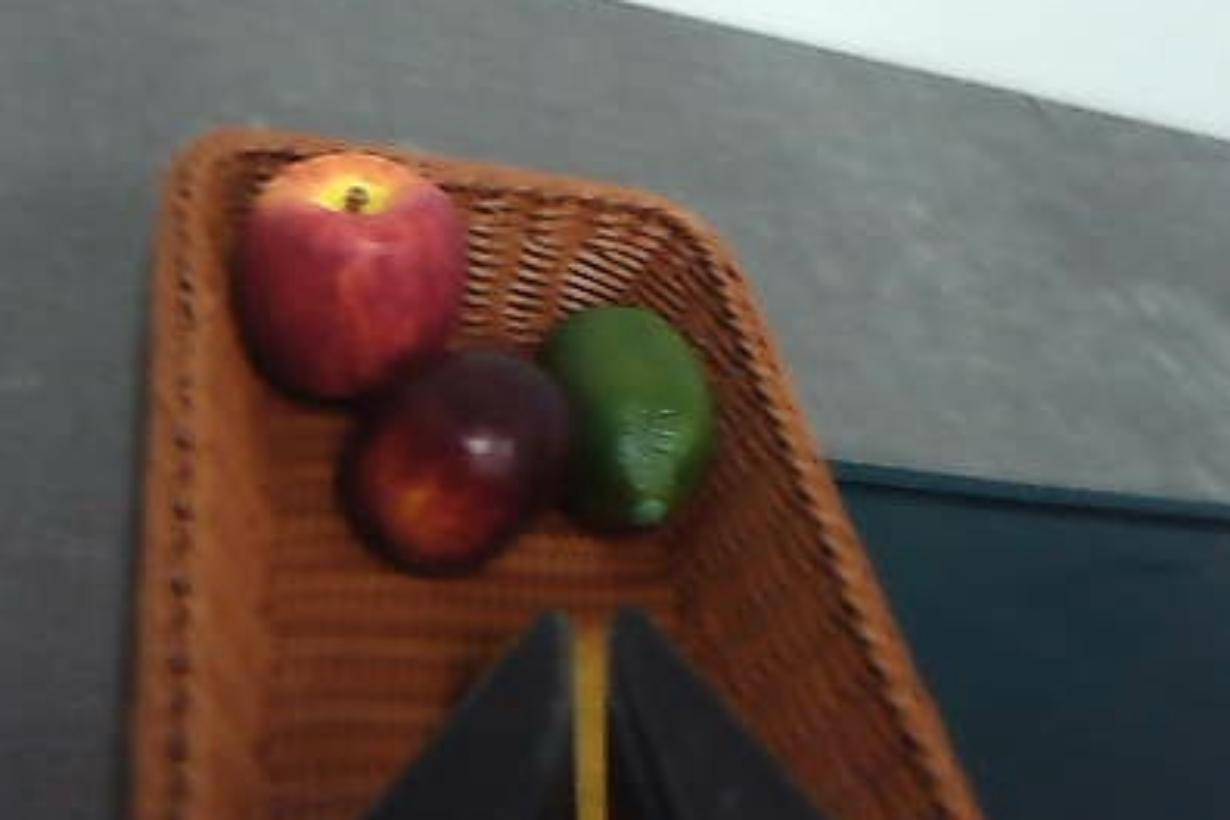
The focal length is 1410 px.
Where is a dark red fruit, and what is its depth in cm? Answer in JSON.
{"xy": [461, 455], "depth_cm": 37.6}
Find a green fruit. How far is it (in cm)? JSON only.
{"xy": [632, 414], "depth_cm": 41.8}
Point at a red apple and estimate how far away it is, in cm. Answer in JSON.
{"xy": [346, 268], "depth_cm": 40.4}
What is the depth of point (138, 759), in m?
0.283
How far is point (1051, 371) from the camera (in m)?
0.637
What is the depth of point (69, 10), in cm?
58.9
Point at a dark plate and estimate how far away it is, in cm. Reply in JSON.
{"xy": [1144, 672], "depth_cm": 49.6}
